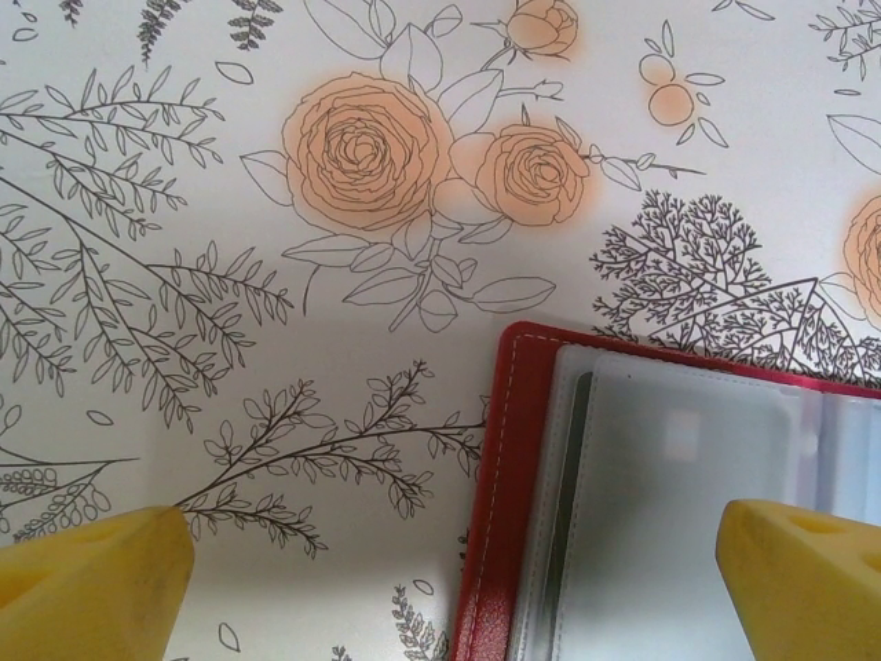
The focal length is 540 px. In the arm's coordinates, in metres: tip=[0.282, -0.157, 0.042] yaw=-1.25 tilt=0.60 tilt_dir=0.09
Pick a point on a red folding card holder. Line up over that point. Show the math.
Red folding card holder: pixel (487, 523)
Going straight down, the gripper lands at: (434, 498)
Error right in the picture ≈ 0.012 m
Error up in the picture ≈ -0.006 m
Picture right, in the arm's axes = (cos(yaw), sin(yaw)) = (cos(-1.25), sin(-1.25)) = (0.315, -0.949)
Picture up, in the arm's axes = (-sin(yaw), cos(yaw)) = (0.949, 0.315)
Move = error right * picture right + error up * picture up = 0.012 * (0.315, -0.949) + (-0.006) * (0.949, 0.315) = (-0.002, -0.013) m
New position = tip + move = (0.282, -0.157) + (-0.002, -0.013) = (0.280, -0.170) m
Length of the move = sqrt((-0.002)^2 + (-0.013)^2) = 0.013 m
Lined up before moving (within 0.02 m)? 0.013 < 0.02, so yes
